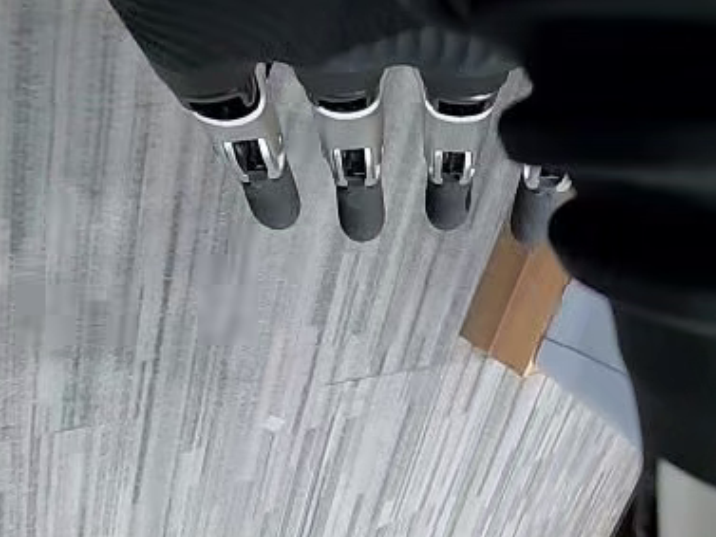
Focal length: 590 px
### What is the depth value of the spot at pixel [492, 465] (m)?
1.41 m

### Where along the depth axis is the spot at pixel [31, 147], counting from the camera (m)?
0.54 m

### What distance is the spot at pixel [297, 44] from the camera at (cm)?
9 cm

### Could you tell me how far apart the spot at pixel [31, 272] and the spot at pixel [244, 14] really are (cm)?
57 cm

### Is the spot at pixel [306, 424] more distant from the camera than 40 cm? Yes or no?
Yes

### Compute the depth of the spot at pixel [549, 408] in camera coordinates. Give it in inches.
58 in

